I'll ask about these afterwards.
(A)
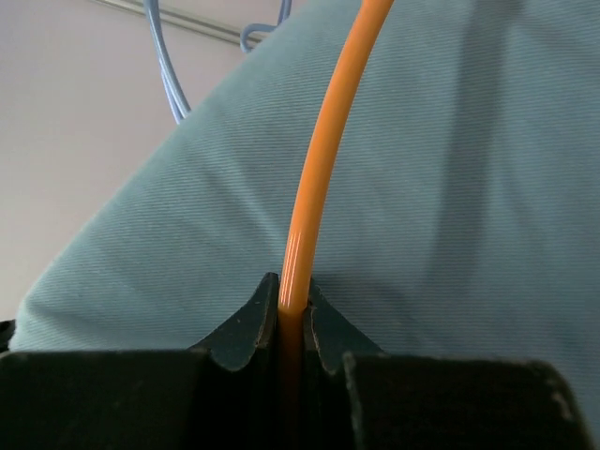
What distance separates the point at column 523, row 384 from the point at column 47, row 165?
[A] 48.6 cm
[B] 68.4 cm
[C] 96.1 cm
C
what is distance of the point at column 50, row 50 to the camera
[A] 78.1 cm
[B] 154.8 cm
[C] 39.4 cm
A
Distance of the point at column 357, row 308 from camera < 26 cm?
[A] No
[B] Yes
B
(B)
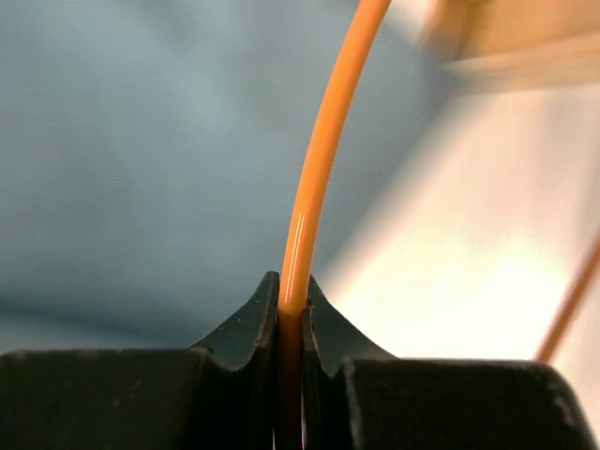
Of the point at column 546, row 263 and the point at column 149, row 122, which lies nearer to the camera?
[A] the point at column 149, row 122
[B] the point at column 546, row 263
B
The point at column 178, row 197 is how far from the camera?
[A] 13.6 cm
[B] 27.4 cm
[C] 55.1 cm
C
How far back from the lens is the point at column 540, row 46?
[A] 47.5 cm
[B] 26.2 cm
B
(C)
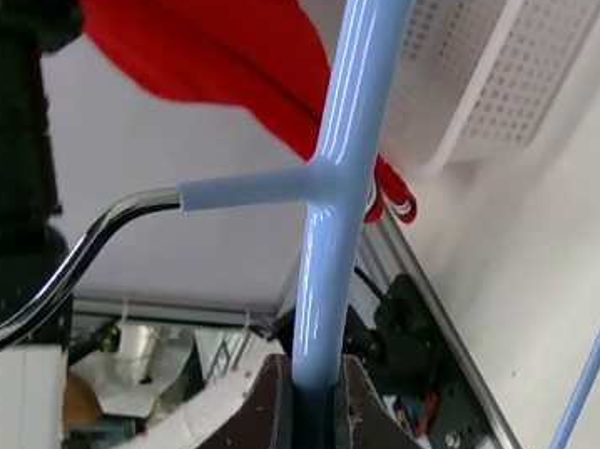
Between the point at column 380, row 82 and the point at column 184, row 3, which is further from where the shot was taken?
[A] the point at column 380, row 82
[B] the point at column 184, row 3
B
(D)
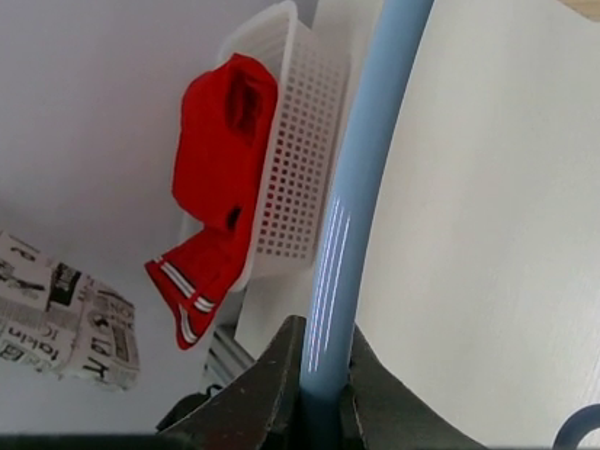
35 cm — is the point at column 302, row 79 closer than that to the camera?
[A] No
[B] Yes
A
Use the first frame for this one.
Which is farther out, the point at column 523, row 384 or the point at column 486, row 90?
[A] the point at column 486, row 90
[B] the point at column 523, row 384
A
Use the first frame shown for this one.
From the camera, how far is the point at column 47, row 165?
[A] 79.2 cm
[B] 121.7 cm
A
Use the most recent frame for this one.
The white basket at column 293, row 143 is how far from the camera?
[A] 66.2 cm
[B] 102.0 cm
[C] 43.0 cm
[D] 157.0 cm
A
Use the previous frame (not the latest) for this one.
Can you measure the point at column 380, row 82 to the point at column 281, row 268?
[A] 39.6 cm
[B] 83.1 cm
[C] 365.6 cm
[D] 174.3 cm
B
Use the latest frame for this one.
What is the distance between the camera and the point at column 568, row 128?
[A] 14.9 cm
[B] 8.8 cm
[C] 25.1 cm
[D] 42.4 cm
D
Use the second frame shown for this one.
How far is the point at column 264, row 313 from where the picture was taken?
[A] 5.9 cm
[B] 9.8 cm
B
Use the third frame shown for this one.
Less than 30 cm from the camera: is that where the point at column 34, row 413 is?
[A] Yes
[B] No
B
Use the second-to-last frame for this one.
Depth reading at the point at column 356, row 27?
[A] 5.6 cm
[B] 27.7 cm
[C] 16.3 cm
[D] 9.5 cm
D
